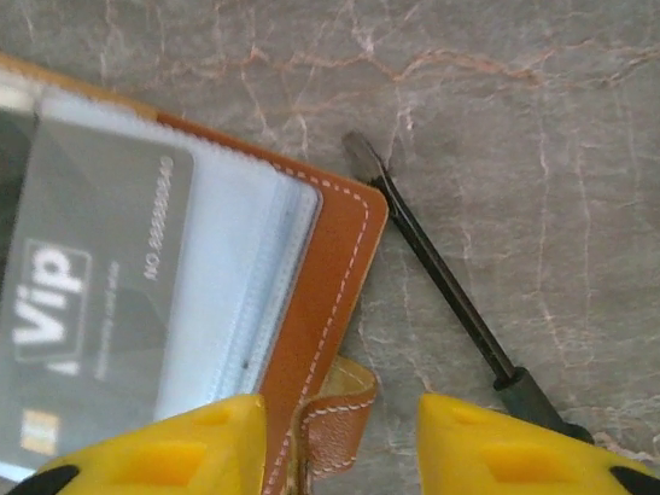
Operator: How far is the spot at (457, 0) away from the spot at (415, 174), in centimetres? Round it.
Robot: Around 4 centimetres, point to point.
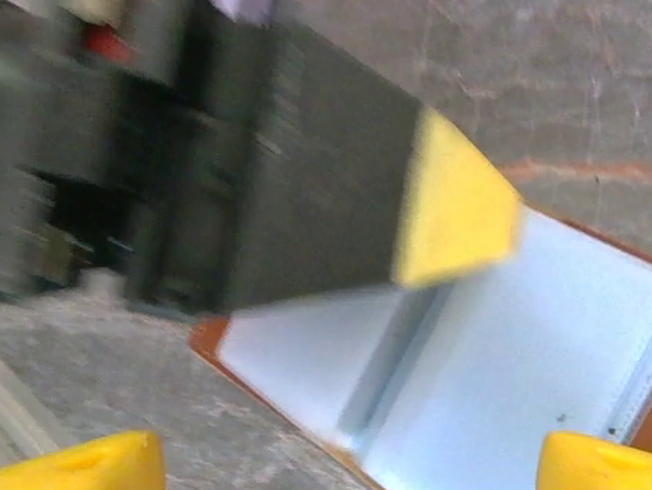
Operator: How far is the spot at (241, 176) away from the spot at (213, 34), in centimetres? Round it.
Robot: Around 3 centimetres, point to point.
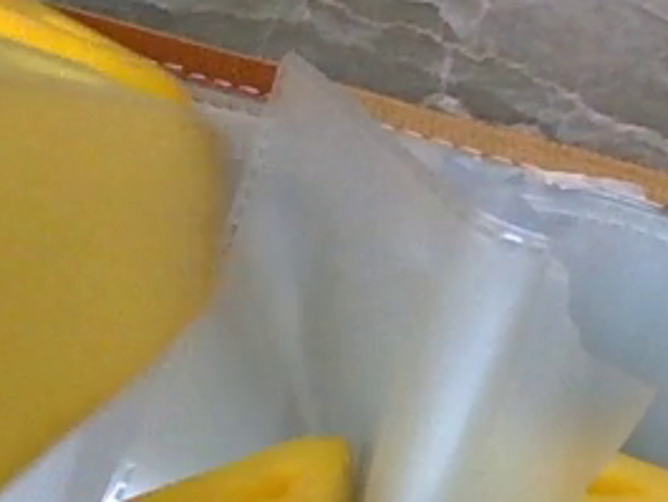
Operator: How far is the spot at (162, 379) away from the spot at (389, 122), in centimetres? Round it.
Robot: Around 4 centimetres, point to point.
